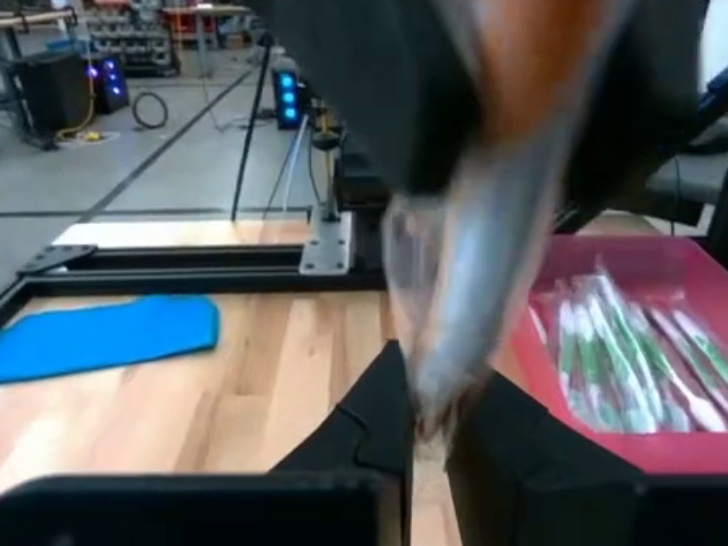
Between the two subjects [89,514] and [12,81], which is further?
[12,81]

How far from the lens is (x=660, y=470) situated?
0.303 m

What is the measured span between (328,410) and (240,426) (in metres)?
0.065

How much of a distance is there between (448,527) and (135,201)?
3031 mm

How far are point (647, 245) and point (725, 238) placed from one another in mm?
95

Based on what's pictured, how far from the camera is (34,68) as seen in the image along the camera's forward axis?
12.431 ft

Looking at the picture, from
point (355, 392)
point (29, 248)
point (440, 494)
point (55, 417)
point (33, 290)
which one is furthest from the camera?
point (29, 248)

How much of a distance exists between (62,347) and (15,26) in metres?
4.531

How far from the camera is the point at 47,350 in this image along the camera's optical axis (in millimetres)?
464

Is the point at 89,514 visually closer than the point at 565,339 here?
Yes

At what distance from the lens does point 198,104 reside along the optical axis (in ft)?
15.545

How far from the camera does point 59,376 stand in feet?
1.441

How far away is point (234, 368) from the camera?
17.43 inches

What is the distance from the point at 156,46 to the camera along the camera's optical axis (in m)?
5.031

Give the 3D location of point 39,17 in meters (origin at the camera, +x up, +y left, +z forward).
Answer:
(1.980, 2.505, 4.087)

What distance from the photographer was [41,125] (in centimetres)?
394.0

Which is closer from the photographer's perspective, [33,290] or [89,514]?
[89,514]

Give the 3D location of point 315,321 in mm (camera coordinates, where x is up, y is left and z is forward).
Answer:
(-46, 46, 499)

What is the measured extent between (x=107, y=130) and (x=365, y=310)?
432.9 cm

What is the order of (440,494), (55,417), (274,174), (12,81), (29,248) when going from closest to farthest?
(440,494) → (55,417) → (29,248) → (274,174) → (12,81)

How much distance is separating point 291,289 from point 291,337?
0.078 meters

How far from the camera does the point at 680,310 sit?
479mm

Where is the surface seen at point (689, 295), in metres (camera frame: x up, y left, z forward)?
(-0.021, -0.304, 0.479)
